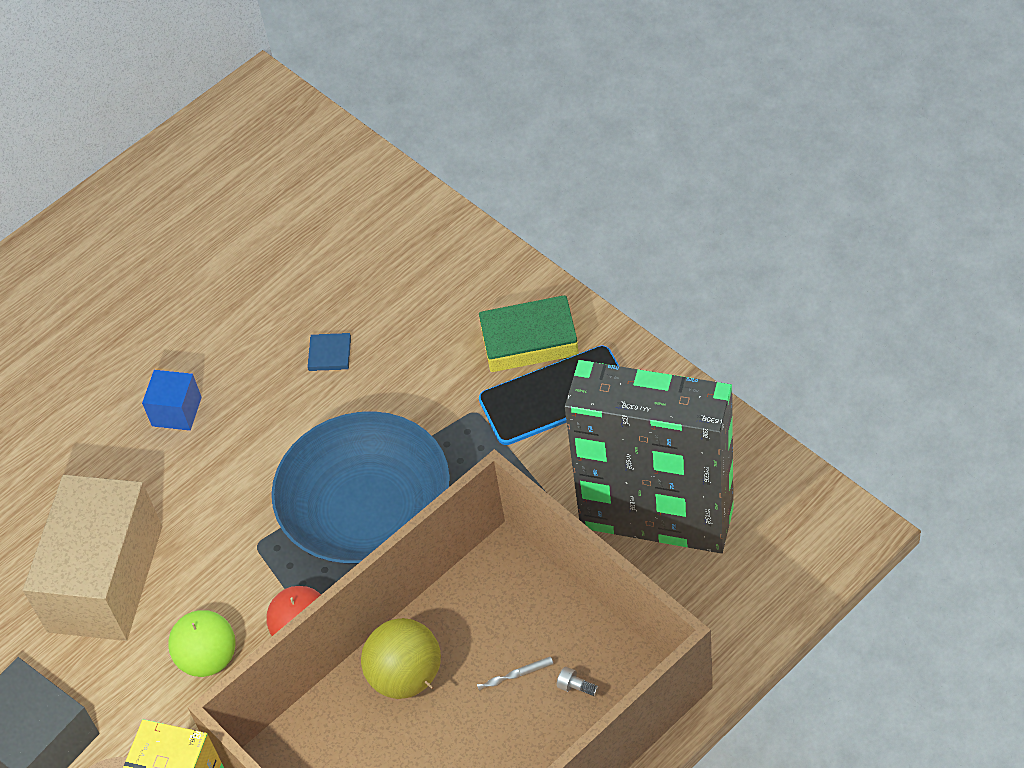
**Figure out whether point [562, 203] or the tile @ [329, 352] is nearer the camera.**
tile @ [329, 352]

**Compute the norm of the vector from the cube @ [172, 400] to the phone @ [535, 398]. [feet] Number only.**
1.3

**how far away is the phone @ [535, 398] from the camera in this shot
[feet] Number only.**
7.3

